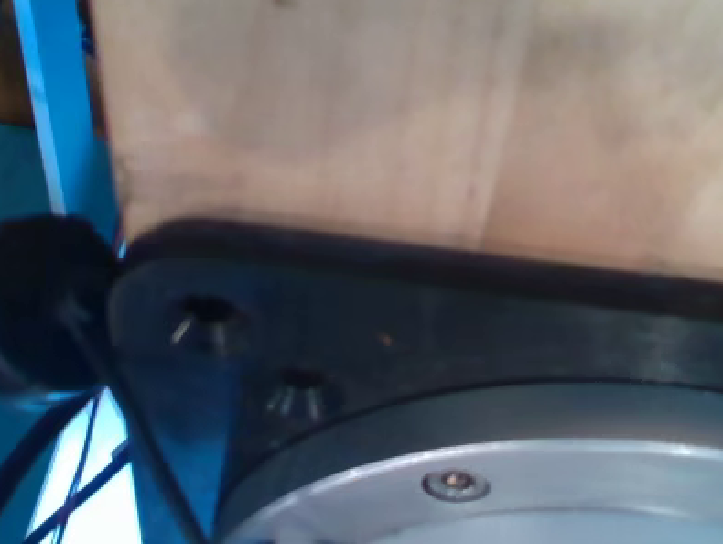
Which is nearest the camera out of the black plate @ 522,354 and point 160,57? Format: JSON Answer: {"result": "point 160,57"}
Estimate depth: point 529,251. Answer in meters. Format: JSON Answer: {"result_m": 0.131}
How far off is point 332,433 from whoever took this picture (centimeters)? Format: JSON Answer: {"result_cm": 14.9}
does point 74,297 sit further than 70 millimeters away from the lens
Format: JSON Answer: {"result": true}
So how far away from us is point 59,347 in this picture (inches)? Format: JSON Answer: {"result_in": 5.6}
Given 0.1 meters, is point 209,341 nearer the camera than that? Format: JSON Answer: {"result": false}
